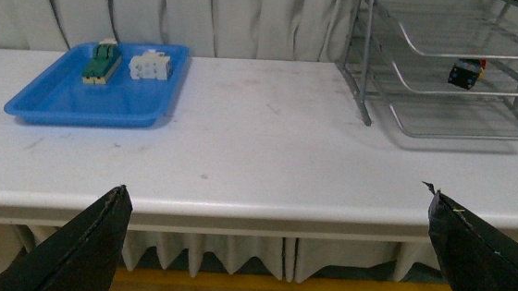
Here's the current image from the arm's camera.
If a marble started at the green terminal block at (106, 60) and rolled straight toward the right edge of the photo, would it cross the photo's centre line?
yes
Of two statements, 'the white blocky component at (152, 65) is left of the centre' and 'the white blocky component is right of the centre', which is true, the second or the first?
the first
